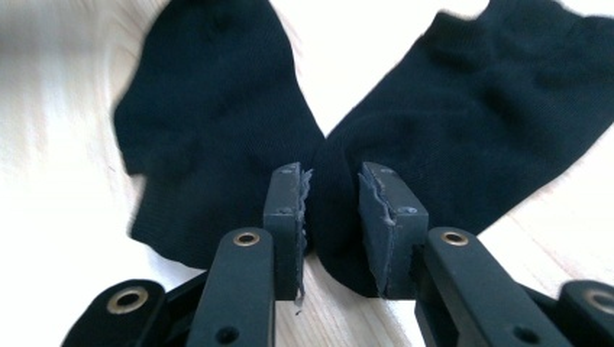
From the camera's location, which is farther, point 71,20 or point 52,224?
point 71,20

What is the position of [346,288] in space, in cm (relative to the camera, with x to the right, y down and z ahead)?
(1.4, 4.0, 11.0)

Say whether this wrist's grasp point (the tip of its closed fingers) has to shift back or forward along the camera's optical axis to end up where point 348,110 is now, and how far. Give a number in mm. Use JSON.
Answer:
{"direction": "forward", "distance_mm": 35}

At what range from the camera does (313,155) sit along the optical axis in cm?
12.1

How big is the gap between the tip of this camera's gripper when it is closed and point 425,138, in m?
0.041

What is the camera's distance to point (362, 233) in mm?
95

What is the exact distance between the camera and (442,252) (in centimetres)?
6.5

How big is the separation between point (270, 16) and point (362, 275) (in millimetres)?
135

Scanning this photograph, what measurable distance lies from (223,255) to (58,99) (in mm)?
172

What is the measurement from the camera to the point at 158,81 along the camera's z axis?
0.492 feet

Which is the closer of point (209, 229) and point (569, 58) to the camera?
point (209, 229)

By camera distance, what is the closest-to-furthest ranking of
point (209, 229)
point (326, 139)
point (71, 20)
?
point (209, 229), point (326, 139), point (71, 20)

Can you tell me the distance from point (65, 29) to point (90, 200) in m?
0.132

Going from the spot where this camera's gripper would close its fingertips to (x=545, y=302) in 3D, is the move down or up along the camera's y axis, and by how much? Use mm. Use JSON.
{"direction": "down", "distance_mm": 18}

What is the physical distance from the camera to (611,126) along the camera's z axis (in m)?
0.116

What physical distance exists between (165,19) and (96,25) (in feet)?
0.203

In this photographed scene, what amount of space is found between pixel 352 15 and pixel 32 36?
20.2cm

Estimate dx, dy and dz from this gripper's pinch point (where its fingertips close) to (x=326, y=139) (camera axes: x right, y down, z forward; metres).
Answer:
(-0.001, -0.020, 0.013)

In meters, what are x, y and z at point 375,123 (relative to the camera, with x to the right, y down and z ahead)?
(0.027, -0.019, 0.122)

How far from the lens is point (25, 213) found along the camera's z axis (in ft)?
0.466

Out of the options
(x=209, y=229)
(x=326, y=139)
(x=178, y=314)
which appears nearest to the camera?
(x=178, y=314)

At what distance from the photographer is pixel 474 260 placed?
0.203 ft

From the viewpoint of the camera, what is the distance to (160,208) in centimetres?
9.6

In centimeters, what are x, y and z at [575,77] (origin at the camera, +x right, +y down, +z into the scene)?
(11.0, -3.9, 12.8)

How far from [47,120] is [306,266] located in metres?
0.164

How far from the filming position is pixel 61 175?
0.149 m
